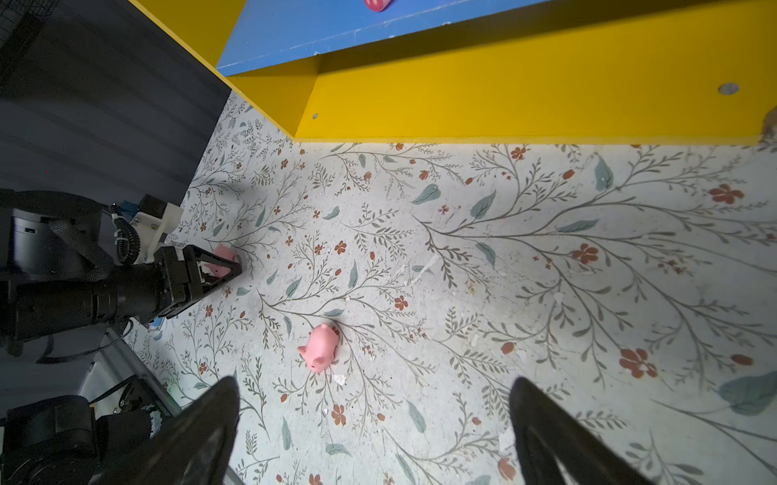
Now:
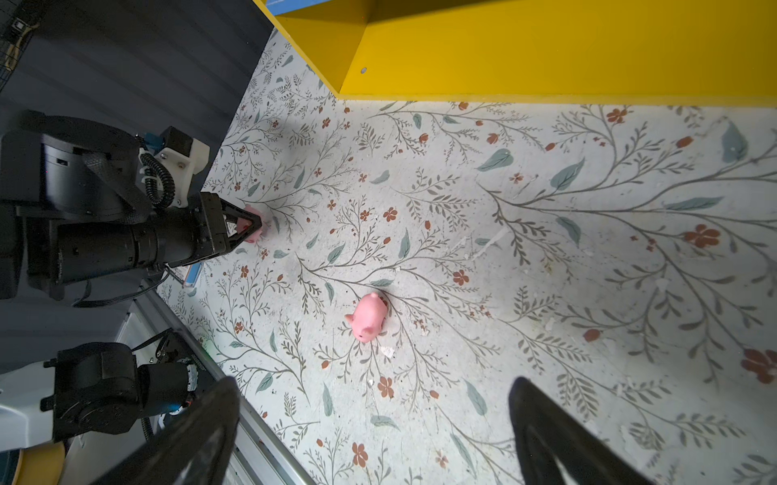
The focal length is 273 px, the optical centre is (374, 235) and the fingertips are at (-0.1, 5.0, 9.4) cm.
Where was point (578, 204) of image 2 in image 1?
[492, 231]
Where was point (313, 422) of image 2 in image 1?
[273, 458]
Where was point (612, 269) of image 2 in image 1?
[521, 287]
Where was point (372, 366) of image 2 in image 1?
[326, 395]
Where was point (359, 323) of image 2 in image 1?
[311, 354]
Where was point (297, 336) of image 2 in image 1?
[258, 372]
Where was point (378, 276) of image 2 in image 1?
[331, 306]
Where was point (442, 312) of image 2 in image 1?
[386, 336]
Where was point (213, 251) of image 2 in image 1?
[173, 301]
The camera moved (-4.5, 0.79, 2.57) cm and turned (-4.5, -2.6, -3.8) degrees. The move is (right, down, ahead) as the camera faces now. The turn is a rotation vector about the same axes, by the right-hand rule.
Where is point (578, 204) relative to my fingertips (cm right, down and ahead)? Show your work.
Same point in image 1: (492, 231)
Lens distortion: small
With the camera's turn undone = (492, 231) rotated by (4.5, 2.6, 3.8) degrees = (508, 218)
Shift in x = 508 - 578 = -70 px
Pixels from centre = 508 - 374 = 134 px
Depth = (focal length * move right - pixels from centre * move ahead) / shift = (273 * (-4.5) - 134 * 2.57) / (-70) = (-1228.5 - 344.38) / (-70) = -1572.88 / (-70) = 22.5 cm
Right of the camera ~ 16.9 cm
Down from the camera ~ -2.4 cm
Offset = (right, down, depth) - fingertips = (16.9, -2.4, 22.5) - (-0.1, 5.0, 9.4) = (17.0, -7.4, 13.1) cm
Between the fingers? no
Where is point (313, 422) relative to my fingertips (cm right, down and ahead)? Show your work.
Same point in image 1: (273, 458)
Lens distortion: small
With the camera's turn undone = (273, 458) rotated by (4.5, 2.6, 3.8) degrees = (279, 415)
Shift in x = 279 - 313 = -34 px
Pixels from centre = 279 - 374 = -95 px
Depth = (focal length * move right - pixels from centre * move ahead) / shift = (273 * (-4.5) - (-95) * 2.57) / (-34) = (-1228.5 - (-244.15)) / (-34) = -984.35 / (-34) = 29.0 cm
Right of the camera ~ -6.4 cm
Down from the camera ~ 18.7 cm
Offset = (right, down, depth) - fingertips = (-6.4, 18.7, 29.0) - (-0.1, 5.0, 9.4) = (-6.3, 13.7, 19.6) cm
Between the fingers? no
